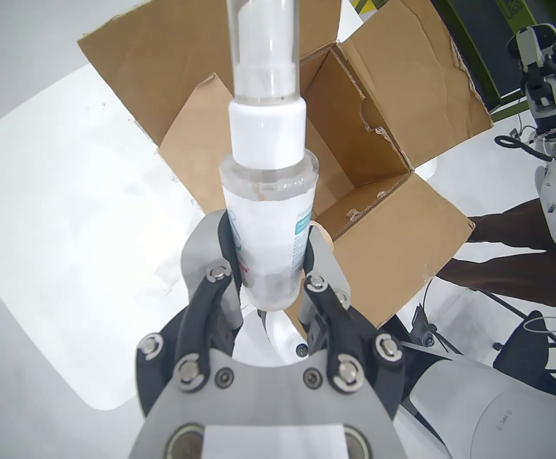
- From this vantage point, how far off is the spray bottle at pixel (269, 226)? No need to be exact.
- Depth: 3 inches.
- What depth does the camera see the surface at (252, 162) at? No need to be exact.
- I'd say 3 inches.
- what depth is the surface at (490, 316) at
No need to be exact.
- That's 54 inches.
